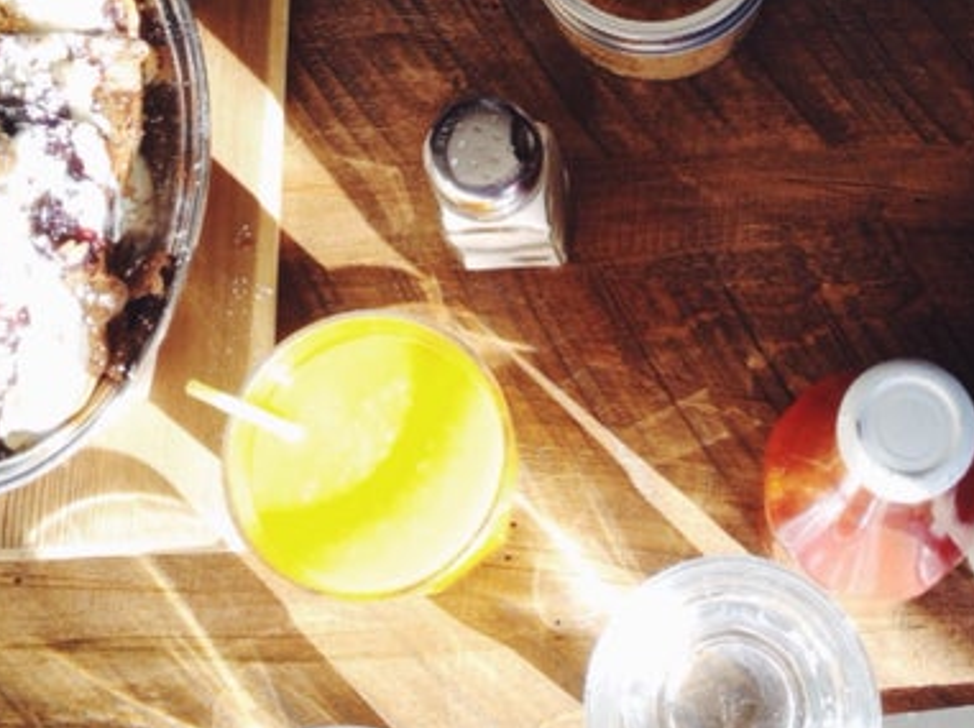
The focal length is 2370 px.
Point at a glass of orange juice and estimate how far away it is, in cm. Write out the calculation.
Pixel: (371, 458)
Edge pixels: (228, 501), (507, 415)
Size in pixels = √((507 − 228)² + (501 − 415)²) = 292 px
Real size ≈ 8.9 cm
Depth = focal length × real size / size in pixels = 2370 × 8.9 / 292 = 72.2 cm
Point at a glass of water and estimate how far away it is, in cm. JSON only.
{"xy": [732, 703], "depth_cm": 71.3}
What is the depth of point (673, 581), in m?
0.713
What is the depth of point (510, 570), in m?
0.738
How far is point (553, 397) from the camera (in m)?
0.753
